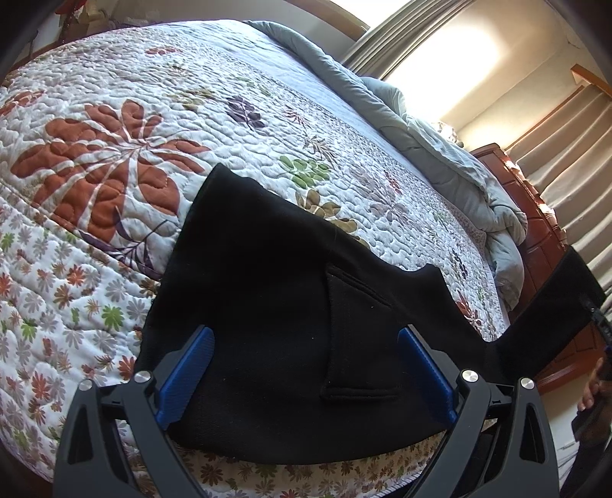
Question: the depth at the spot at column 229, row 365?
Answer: Depth: 11.3 centimetres.

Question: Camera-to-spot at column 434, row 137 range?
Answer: Estimated at 87.5 centimetres.

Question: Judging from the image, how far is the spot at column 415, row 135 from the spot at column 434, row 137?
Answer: Just about 15.4 centimetres.

